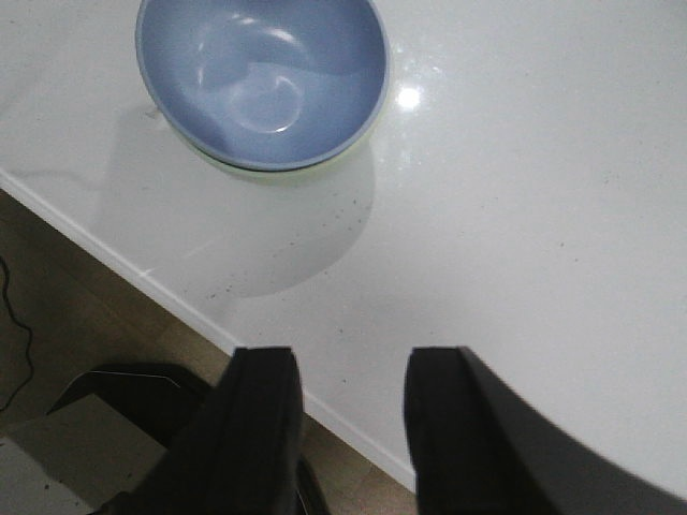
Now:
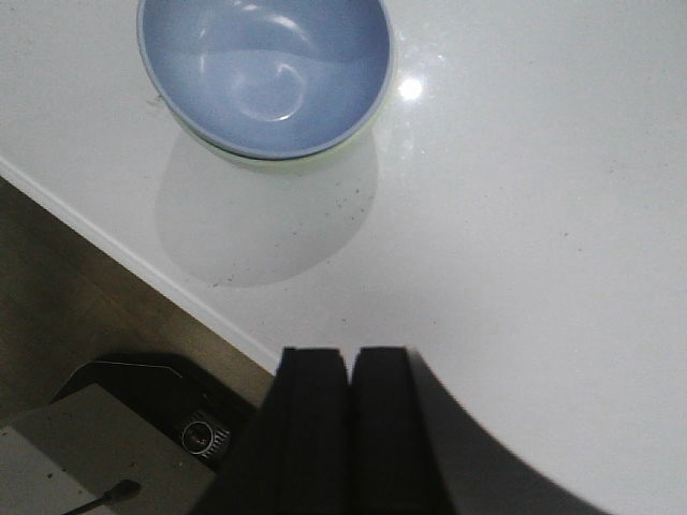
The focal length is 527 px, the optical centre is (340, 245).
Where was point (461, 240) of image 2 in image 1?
[457, 251]
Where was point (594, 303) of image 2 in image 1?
[590, 313]
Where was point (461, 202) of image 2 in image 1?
[457, 212]
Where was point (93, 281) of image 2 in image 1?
[92, 291]
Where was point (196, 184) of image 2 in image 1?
[194, 194]
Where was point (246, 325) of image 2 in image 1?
[243, 336]
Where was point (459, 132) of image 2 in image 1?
[456, 143]
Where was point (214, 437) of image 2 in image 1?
hidden
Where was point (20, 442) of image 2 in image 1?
[17, 453]
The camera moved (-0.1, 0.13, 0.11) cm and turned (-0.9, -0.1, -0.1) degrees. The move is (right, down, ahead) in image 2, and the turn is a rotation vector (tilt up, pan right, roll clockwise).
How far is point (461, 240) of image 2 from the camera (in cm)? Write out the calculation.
Match in image 1: (457, 251)
Lens distortion: small
Corrected for the turn = (457, 251) rotated by (0.9, 0.1, 0.1) degrees = (458, 243)
Shift in x = 458 - 461 = -3 px, too small to triangulate
Estimated depth ≈ 32.9 cm
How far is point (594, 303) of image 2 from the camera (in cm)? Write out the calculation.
Match in image 1: (590, 313)
Lens distortion: small
Corrected for the turn = (590, 313) rotated by (0.9, 0.1, 0.1) degrees = (591, 305)
Shift in x = 591 - 594 = -3 px, too small to triangulate
Estimated depth ≈ 31.8 cm
